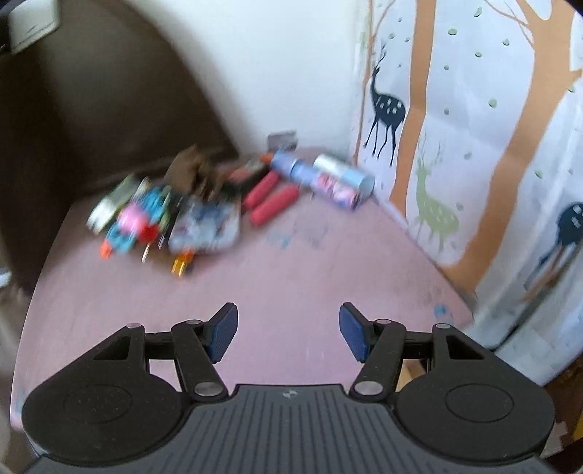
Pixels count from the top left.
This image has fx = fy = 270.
Q: Where in the image can you see the pink tabletop?
A: (292, 277)
Q: I'd like the distance from the camera to pixel (81, 96).
A: 0.27 m
Q: If you measured from the camera, how much farther would pixel (173, 187) be than pixel (235, 274)?
A: 0.04 m
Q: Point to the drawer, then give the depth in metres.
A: can't see any drawer
